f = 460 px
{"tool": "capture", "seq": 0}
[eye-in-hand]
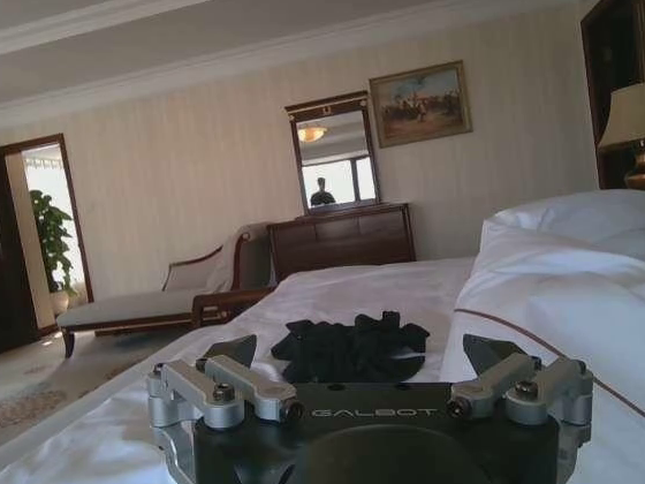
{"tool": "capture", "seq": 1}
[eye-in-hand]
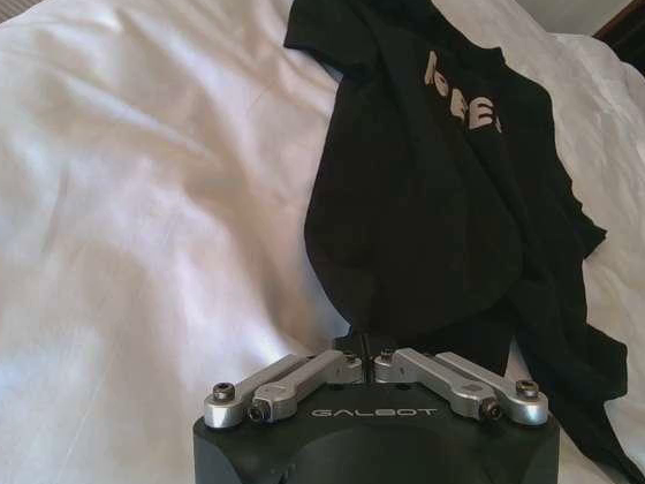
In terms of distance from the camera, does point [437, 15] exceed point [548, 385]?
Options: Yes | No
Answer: Yes
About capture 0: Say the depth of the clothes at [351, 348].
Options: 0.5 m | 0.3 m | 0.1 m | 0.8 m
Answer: 0.8 m
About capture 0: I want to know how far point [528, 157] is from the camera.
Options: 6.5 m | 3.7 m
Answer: 3.7 m
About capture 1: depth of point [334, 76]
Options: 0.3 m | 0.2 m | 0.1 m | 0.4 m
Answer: 0.4 m
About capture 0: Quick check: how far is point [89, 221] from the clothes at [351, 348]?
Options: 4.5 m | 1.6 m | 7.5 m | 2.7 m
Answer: 4.5 m
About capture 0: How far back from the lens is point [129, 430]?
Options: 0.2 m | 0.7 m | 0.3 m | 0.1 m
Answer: 0.7 m
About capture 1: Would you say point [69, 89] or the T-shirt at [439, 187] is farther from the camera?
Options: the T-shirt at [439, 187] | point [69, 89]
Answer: the T-shirt at [439, 187]
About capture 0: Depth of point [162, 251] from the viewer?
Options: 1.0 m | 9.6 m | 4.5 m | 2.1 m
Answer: 4.5 m
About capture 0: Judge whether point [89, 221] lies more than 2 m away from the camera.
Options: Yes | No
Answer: Yes
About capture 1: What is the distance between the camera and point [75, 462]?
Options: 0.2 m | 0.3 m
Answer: 0.2 m
